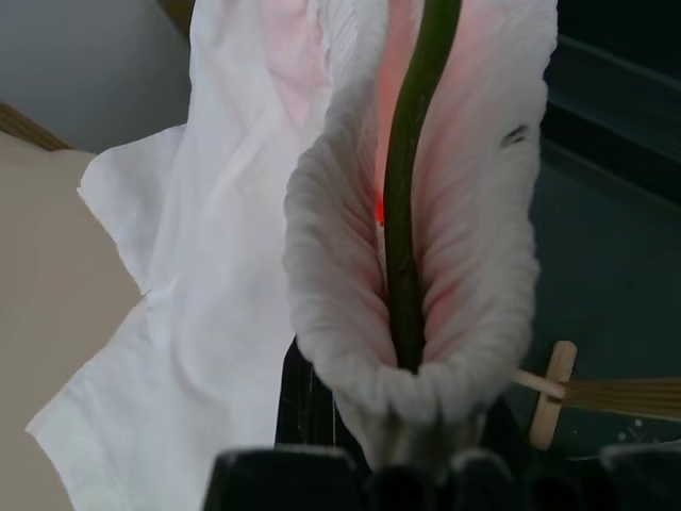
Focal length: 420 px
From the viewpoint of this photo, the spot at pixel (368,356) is 2.9 inches away.
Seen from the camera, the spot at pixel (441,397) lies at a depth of 2.7 inches.
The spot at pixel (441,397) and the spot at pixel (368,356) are 0.5 inches apart.
